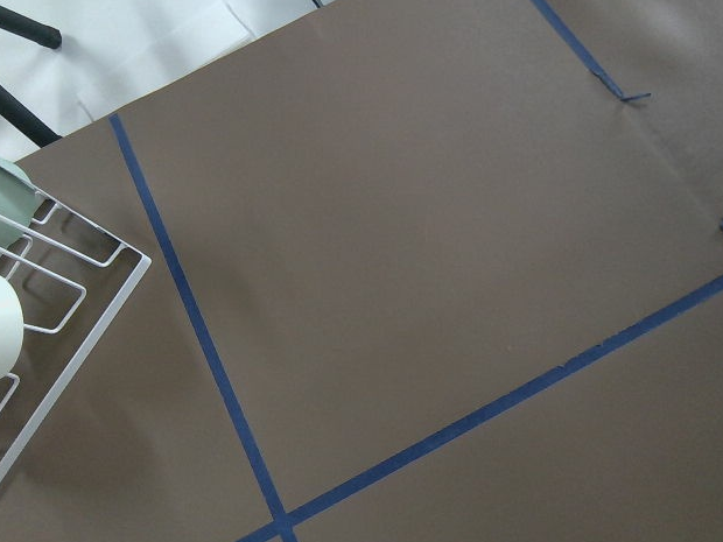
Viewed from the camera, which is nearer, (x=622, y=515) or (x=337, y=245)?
(x=622, y=515)

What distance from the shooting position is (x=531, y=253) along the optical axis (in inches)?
16.78

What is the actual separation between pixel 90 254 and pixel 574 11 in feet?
1.574

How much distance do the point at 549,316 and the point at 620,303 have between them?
5.3cm

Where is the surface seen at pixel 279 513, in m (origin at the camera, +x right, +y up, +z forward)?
(-0.059, -0.175, 0.390)

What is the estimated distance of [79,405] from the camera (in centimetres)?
43.1

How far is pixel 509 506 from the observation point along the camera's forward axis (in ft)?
1.230

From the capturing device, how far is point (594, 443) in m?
0.380

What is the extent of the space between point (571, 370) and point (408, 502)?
0.152m

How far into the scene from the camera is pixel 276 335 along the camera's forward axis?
430 millimetres

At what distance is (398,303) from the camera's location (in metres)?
0.426

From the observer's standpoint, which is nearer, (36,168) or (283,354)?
(283,354)

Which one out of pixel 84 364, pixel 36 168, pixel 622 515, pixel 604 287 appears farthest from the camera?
pixel 36 168

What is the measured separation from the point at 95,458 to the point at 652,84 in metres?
0.545

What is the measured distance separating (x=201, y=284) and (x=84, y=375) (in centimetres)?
11.8

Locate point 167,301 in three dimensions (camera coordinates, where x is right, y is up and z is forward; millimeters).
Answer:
(-161, -25, 449)

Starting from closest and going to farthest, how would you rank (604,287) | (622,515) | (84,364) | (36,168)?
(622,515) < (604,287) < (84,364) < (36,168)

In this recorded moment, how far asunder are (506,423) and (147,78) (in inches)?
21.49

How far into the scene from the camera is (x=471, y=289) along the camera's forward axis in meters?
0.423

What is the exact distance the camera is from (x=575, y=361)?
398mm

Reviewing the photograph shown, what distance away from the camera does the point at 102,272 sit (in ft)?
1.516

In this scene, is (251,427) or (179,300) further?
(179,300)

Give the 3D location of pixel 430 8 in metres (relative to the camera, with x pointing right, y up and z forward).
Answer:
(0.065, 0.245, 0.507)
